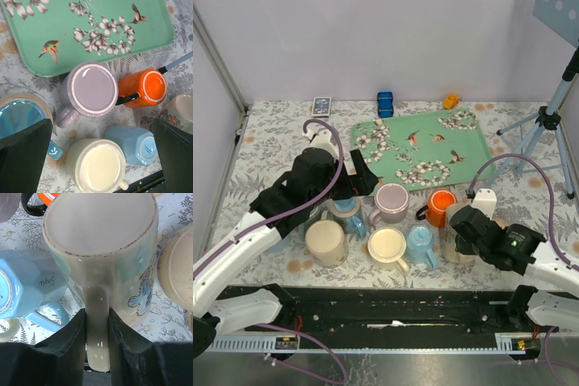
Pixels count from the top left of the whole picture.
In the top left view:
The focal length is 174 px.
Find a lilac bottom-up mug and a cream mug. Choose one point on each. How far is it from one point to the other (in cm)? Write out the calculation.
Lilac bottom-up mug: at (89, 88), depth ≈ 31.1 cm
Cream mug: at (97, 166), depth ≈ 30.2 cm
Gap in the image plane ≈ 13.8 cm
Depth gap = 31.1 - 30.2 = 0.9 cm
Total distance = √(gap in the image plane² + depth gap²) = √(13.8² + 0.9²) = 13.8 cm
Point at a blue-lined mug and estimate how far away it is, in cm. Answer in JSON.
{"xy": [16, 116], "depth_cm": 22.3}
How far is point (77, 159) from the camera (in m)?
0.29
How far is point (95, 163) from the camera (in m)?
0.30
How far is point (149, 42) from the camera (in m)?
0.50
